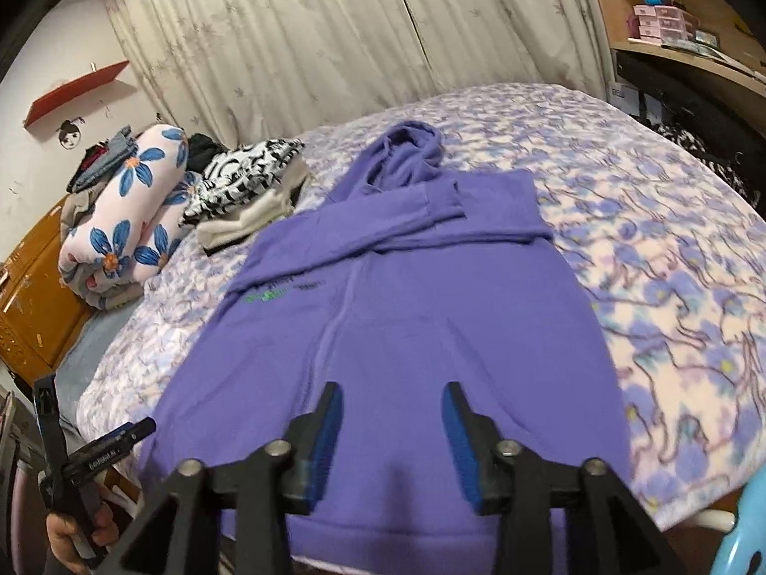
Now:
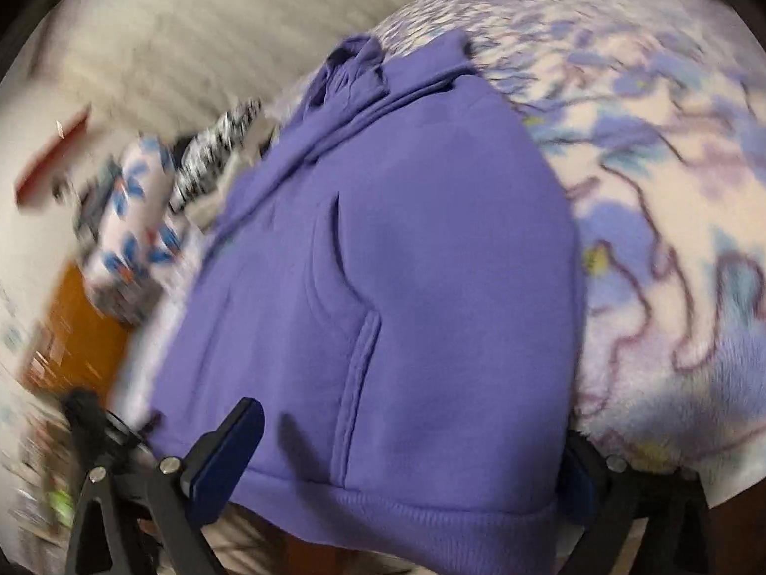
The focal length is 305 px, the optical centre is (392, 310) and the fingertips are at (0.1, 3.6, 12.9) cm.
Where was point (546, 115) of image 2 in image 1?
[600, 304]
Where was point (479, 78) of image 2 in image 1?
[552, 245]
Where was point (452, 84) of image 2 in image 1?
[532, 242]
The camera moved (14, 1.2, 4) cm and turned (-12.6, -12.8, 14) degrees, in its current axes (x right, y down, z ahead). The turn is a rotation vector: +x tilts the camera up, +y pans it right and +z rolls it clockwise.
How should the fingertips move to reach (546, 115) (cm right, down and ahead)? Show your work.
Match in image 1: (600, 304)
Lens distortion: too large to triangulate
Depth by eye ≈ 13.9 cm
Right of the camera ≈ 9.4 cm
Down from the camera ≈ -11.8 cm
From the fingertips = (right, down, depth) - fingertips = (9.4, -11.8, 13.9) - (0.1, 3.6, 12.9) = (9.3, -15.4, 1.0) cm
Between the fingers? no
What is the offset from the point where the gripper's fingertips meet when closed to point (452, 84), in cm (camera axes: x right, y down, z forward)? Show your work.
Match in image 1: (532, 242)
Lens distortion: large, but it has little effect on this depth
Corrected for the turn = (532, 242) rotated by (12.6, 12.8, -14) degrees = (609, 100)
Shift in x = 609 - 452 = 157 px
Pixels from centre = 609 - 392 = 217 px
Depth = (focal length · move right - pixels from centre · move ahead) / shift = (305 · 14 - 217 · 4) / 157 = (4270 - 868) / 157 = 3402 / 157 = 21.7 cm
Right of the camera ≈ 5.5 cm
Down from the camera ≈ -20.5 cm
From the fingertips = (right, down, depth) - fingertips = (5.5, -20.5, 21.7) - (0.1, 3.6, 12.9) = (5.4, -24.1, 8.8) cm
Between the fingers? no
